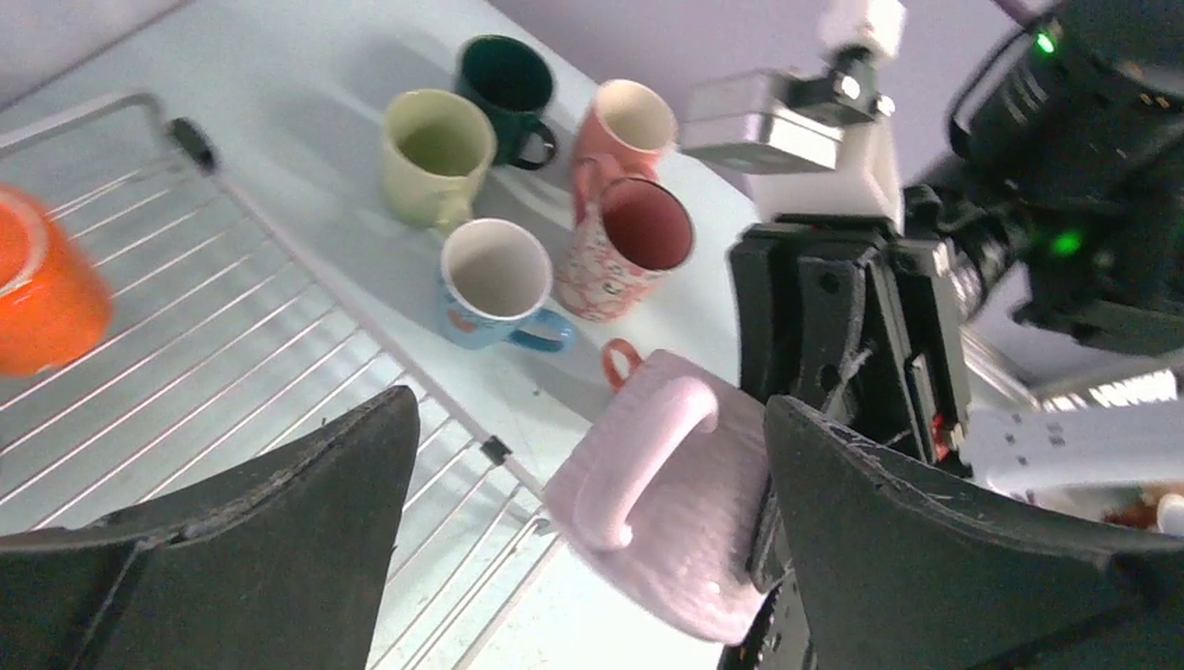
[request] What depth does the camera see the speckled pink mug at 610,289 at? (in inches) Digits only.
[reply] 20
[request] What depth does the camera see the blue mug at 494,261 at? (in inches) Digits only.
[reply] 19
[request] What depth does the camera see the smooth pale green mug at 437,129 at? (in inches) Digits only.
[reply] 20
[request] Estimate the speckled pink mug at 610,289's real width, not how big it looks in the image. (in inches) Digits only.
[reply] 4
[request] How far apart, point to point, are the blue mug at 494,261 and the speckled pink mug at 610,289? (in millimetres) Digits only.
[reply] 99
